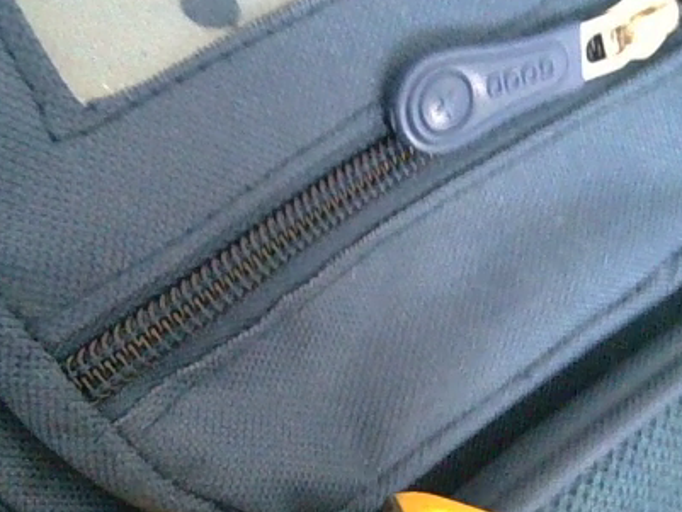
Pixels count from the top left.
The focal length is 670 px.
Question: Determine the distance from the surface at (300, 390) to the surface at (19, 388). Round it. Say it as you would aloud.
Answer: four centimetres

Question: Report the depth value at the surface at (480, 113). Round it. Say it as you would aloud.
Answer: nine centimetres

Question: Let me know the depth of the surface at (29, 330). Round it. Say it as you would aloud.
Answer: seven centimetres

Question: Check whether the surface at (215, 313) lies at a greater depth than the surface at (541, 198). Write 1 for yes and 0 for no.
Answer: 0

